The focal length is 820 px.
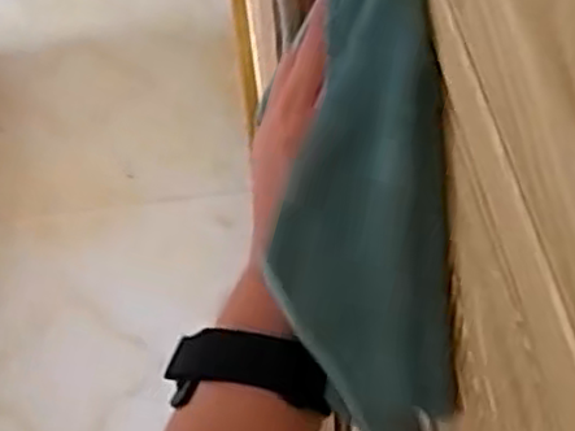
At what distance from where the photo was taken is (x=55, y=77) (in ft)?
6.437

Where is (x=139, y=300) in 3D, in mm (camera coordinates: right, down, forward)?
(-300, 175, 1739)

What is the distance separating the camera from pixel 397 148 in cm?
30.4

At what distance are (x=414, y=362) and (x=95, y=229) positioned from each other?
1.540 metres

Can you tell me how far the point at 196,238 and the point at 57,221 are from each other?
0.939ft

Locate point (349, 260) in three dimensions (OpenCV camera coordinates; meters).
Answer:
(0.025, 0.018, 0.329)

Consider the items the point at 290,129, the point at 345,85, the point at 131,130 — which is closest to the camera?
the point at 345,85

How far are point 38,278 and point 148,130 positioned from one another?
42.7 centimetres

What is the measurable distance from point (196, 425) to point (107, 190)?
1.549 meters

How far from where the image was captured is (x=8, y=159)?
1863 mm

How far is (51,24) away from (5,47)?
0.117 metres

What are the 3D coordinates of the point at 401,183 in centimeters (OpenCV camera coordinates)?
(4.3, -1.2, 31.0)

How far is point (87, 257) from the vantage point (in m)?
1.767

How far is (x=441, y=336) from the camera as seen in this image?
12.97 inches

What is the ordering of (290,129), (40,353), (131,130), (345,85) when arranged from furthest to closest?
(131,130)
(40,353)
(290,129)
(345,85)

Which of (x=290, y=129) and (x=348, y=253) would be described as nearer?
(x=348, y=253)

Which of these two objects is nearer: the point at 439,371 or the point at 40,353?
the point at 439,371

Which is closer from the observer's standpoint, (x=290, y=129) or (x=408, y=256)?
(x=408, y=256)

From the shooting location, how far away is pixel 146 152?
75.58 inches

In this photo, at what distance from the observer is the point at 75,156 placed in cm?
188.4

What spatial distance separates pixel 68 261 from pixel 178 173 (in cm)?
31.1

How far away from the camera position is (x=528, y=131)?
20.6 centimetres

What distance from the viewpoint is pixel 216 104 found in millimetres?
1977
